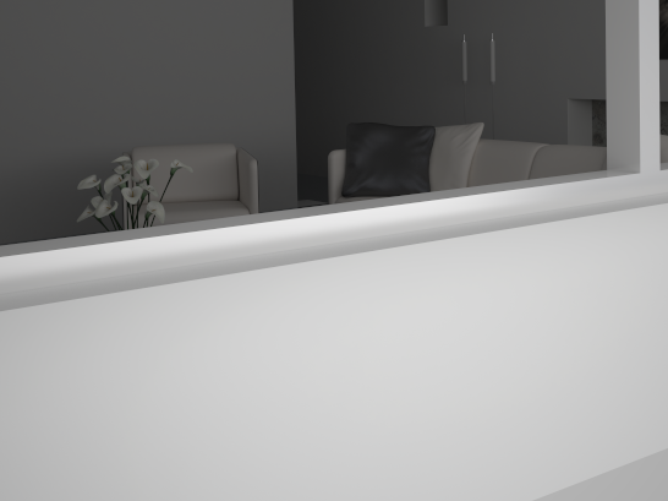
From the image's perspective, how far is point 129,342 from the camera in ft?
7.57

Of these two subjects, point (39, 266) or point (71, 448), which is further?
point (71, 448)

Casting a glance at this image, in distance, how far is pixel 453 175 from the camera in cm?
646

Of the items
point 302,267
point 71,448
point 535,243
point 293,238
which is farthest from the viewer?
point 535,243

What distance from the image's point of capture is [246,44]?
846 centimetres

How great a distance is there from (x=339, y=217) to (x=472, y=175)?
4370mm

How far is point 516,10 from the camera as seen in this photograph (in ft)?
27.9

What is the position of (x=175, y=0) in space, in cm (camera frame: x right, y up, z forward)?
(-120, 188, 806)

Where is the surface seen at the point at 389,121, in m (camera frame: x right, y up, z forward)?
(0.52, 1.20, 10.07)

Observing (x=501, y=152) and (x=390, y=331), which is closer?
(x=390, y=331)

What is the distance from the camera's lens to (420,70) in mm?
9607

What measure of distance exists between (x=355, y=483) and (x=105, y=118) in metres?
5.66

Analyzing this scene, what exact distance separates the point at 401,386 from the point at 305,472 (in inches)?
12.8

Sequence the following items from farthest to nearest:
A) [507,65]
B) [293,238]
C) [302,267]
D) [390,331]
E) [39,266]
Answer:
[507,65] → [390,331] → [302,267] → [293,238] → [39,266]

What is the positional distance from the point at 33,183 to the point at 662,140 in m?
4.40

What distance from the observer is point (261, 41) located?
8.53 meters

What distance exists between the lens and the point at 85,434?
2.28 meters

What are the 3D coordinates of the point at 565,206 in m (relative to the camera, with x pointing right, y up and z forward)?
(0.55, 0.10, 2.56)

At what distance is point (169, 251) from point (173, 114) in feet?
20.9

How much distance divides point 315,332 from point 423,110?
7.25 m

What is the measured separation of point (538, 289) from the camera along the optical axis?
2998 mm

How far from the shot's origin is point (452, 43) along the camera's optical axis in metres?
9.21

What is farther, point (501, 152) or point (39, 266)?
point (501, 152)
